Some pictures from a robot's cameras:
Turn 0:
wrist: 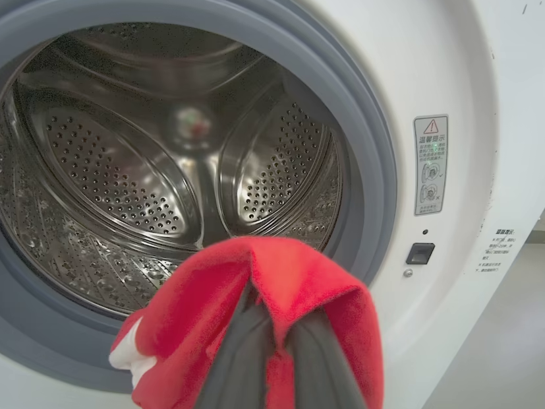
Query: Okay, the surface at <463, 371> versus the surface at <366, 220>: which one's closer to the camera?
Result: surface at <366, 220>
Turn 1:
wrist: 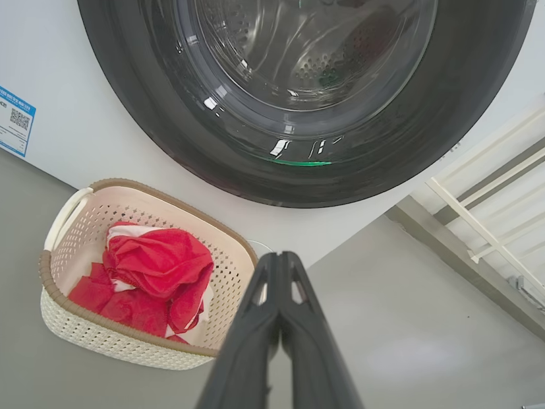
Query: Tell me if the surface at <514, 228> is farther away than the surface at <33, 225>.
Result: yes
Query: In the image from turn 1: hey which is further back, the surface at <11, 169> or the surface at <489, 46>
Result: surface at <11, 169>
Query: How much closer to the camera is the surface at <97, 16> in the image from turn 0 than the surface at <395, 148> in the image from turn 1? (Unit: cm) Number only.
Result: 26.1
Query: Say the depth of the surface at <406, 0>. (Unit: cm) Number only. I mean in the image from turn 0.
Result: 18.4
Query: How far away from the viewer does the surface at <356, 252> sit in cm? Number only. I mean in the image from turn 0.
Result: 26.8
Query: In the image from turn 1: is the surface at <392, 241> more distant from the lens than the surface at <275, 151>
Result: yes
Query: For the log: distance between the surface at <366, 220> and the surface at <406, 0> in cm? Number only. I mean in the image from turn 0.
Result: 14.6
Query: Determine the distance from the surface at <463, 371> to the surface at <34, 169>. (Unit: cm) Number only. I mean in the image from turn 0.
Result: 98.4
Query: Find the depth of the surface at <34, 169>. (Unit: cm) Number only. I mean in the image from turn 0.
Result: 50.9
